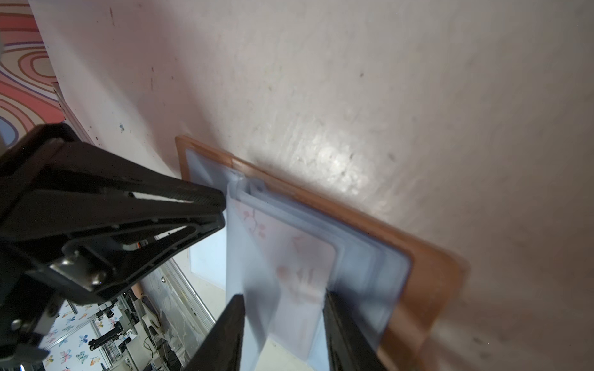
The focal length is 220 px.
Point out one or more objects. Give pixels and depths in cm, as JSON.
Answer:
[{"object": "tan leather-like card holder", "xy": [431, 291], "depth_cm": 7.4}, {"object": "white plastic card", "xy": [299, 257], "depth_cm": 10.2}]

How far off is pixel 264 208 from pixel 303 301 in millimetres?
49

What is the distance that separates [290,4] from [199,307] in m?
0.310

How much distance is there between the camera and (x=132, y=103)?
173mm

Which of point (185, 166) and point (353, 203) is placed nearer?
point (353, 203)

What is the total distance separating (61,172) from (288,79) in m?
0.116

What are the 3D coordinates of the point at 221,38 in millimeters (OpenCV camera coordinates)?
(-31, -56, 86)

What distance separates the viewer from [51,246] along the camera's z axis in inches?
3.51

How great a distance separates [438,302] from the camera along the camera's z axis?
0.242ft

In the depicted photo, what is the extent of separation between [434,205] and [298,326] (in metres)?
0.099

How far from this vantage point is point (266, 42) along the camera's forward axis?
7.4cm

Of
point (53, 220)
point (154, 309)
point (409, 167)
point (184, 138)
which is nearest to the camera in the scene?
point (409, 167)

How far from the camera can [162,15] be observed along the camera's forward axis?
10.6 cm

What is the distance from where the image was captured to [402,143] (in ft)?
0.202

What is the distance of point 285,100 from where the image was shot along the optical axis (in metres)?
0.078

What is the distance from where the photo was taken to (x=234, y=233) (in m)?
0.132

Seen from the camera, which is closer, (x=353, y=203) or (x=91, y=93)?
(x=353, y=203)

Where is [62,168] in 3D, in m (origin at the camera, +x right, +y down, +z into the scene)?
(-0.112, -0.008, 0.097)
